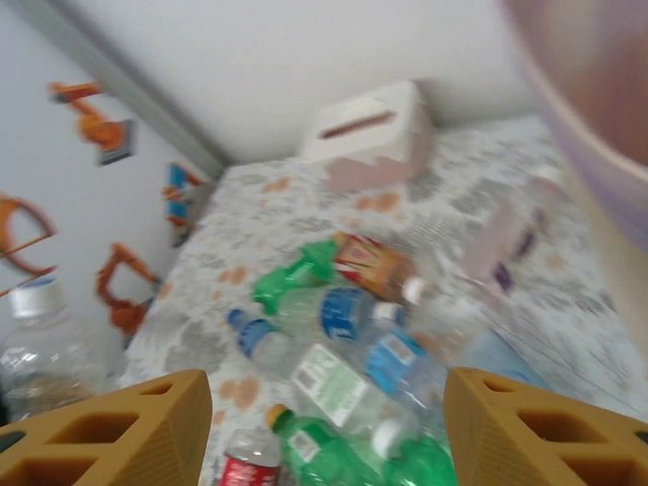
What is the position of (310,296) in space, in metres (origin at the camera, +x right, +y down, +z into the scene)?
(-0.019, 0.068, 0.505)

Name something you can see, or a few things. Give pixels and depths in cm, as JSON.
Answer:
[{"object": "pink-lined bin", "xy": [597, 91], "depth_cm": 24.6}]

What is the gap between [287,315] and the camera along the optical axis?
519 mm

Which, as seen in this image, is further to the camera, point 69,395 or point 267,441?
point 267,441

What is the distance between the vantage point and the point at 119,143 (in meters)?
0.84

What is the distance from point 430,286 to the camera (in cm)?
48.2

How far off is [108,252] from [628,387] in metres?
0.87

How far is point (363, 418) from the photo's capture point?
1.306ft

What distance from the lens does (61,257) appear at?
0.77 meters

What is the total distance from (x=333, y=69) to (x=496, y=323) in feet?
1.50

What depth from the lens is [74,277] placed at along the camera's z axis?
784mm

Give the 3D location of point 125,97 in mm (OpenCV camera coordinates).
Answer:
(-422, -305, 835)

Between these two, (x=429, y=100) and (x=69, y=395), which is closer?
(x=69, y=395)

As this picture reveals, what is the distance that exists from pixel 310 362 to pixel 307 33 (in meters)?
0.48

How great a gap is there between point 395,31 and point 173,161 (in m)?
0.61

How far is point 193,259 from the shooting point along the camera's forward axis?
2.718ft

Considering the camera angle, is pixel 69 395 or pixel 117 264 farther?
pixel 117 264

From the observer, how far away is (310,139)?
65.4 cm
